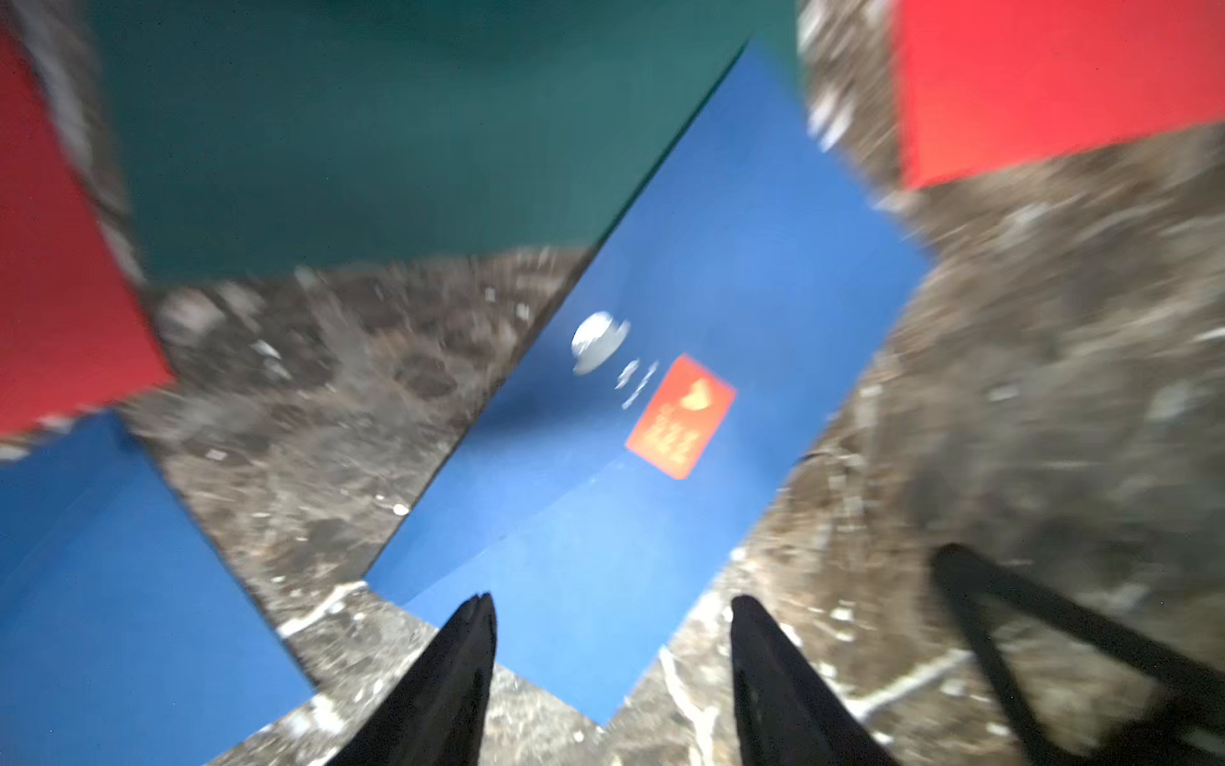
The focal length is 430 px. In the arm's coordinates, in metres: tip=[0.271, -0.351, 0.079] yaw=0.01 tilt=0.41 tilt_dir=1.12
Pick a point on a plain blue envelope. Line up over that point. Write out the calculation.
Plain blue envelope: pixel (147, 666)
Spot straight below the gripper: (566, 494)
Error right in the image ≈ -0.141 m
Error up in the image ≈ -0.046 m
Image right, in the arm's axes = (cos(yaw), sin(yaw)) = (cos(0.01), sin(0.01)) = (1.000, 0.010)
Image up, in the arm's axes = (-sin(yaw), cos(yaw)) = (-0.010, 1.000)
Move = error right × image right + error up × image up = -0.141 × (1.000, 0.010) + (-0.046) × (-0.010, 1.000) = (-0.141, -0.047) m
New position = tip + move = (0.271, -0.351) + (-0.141, -0.047) = (0.130, -0.398) m
Length of the move = √((-0.141)² + (-0.047)²) = 0.149 m
Lined up before moving (within 0.02 m)? 0.149 ≥ 0.02, so no
